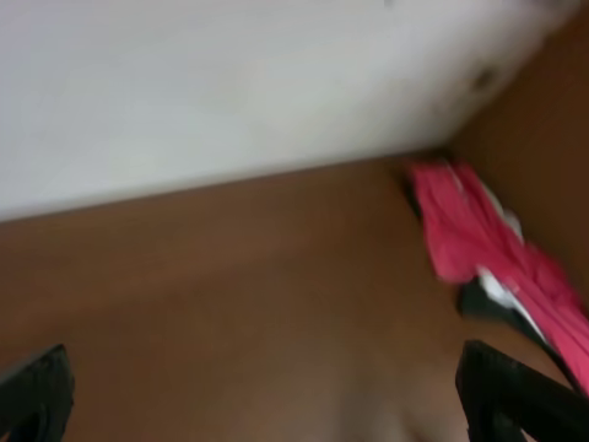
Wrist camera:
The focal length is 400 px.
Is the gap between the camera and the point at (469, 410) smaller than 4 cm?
no

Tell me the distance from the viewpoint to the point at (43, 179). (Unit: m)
Depth: 0.443 m.

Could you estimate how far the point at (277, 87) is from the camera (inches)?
Looks like 20.6 in.

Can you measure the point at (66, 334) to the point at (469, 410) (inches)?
approx 17.7 in

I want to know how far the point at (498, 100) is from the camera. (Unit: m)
It's about 0.940 m away.

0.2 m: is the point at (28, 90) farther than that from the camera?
yes

